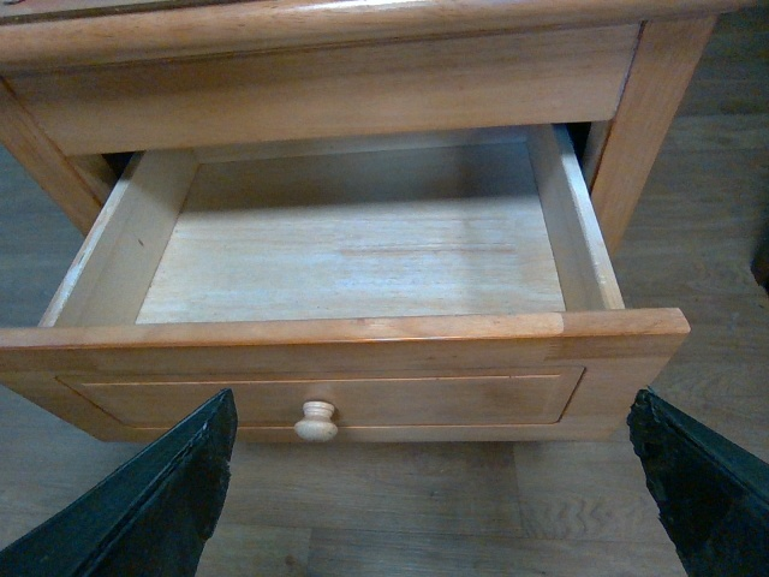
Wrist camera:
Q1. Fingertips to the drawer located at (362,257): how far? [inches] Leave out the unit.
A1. 11.7

